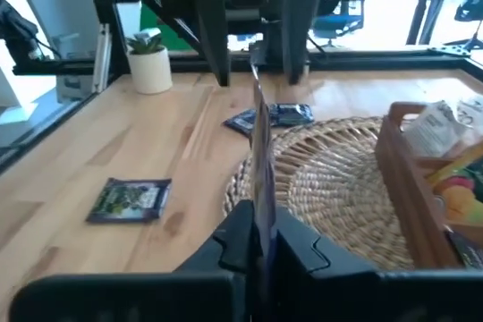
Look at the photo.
Q: How far should you strafe to line up with the loose sachet at pixel (131, 199)?
A: left by 11.9 cm
Q: What's the remaining forward stroke to the loose sachet at pixel (131, 199)?
A: 18.2 cm
